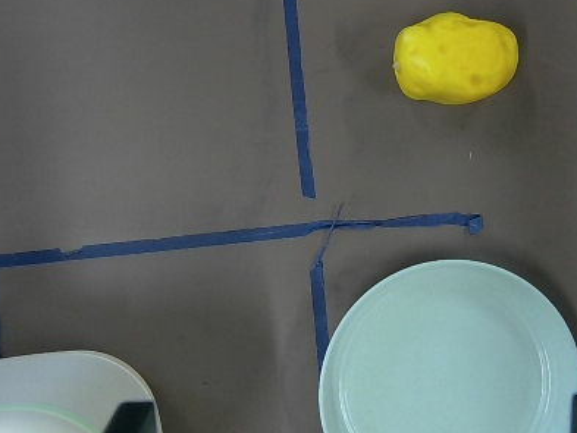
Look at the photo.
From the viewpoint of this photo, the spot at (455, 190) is 0.529 metres away.
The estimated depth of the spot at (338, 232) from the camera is 0.530 metres.
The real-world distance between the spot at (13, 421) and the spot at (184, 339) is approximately 0.180 metres.
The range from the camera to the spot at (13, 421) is 0.363 metres.
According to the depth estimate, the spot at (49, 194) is 0.520 metres from the camera.
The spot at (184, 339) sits 0.532 metres from the camera.
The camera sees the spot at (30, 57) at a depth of 0.512 metres.
